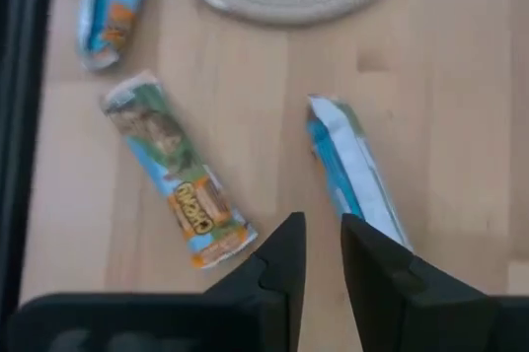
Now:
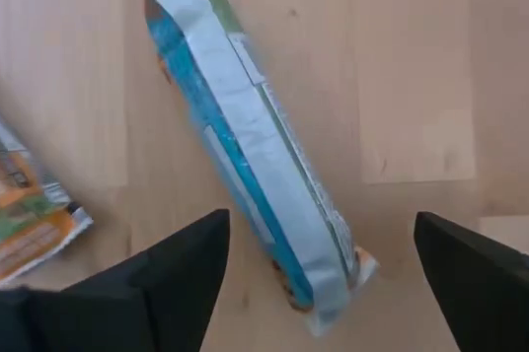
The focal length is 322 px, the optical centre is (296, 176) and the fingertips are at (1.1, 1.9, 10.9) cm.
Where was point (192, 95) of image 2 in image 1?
[331, 169]
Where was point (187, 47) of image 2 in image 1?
[331, 141]
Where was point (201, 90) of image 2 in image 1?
[337, 167]
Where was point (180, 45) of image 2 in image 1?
[326, 139]
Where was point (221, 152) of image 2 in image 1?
[345, 204]
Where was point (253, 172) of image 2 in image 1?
[364, 219]
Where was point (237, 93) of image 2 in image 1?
[359, 172]
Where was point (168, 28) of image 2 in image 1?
[321, 129]
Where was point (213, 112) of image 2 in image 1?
[343, 181]
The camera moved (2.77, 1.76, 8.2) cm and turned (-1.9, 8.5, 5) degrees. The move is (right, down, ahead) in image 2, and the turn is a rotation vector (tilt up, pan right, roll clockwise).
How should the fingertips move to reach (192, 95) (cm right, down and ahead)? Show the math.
Match in image 1: (331, 169)
Lens distortion: small
With the camera's turn undone = (331, 169) rotated by (1.9, -8.5, -5) degrees = (282, 157)
Disparity in x = 282 − 192 = 90 px
Pixels from centre = 282 − 296 = -14 px
Depth = (focal length × move right − pixels from centre × move ahead) / disparity = (322 × 2.77 − (-14) × 8.2) / 90 = (891.94 − (-114.8)) / 90 = 1006.74 / 90 = 11.2 cm
Right of the camera = (x − centre x) × depth / focal length = (192 − 296) × 11.2 / 322 = -3.6 cm
Down from the camera = (y − centre y) × depth / focal length = (95 − 176) × 11.2 / 322 = -2.8 cm
Offset = (right, down, depth) − fingertips = (-3.6, -2.8, 11.2) − (1.1, 1.9, 10.9) = (-4.7, -4.7, 0.3) cm
Between the fingers? no
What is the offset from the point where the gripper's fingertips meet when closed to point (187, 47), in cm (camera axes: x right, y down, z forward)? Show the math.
Match in image 1: (331, 141)
Lens distortion: small
With the camera's turn undone = (331, 141) rotated by (1.9, -8.5, -5) degrees = (280, 129)
Disparity in x = 280 − 187 = 93 px
Pixels from centre = 280 − 296 = -16 px
Depth = (focal length × move right − pixels from centre × move ahead) / disparity = (322 × 2.77 − (-16) × 8.2) / 93 = (891.94 − (-131.2)) / 93 = 1023.14 / 93 = 11.0 cm
Right of the camera = (x − centre x) × depth / focal length = (187 − 296) × 11.0 / 322 = -3.7 cm
Down from the camera = (y − centre y) × depth / focal length = (47 − 176) × 11.0 / 322 = -4.4 cm
Offset = (right, down, depth) − fingertips = (-3.7, -4.4, 11.0) − (1.1, 1.9, 10.9) = (-4.8, -6.3, 0.1) cm
Between the fingers? no
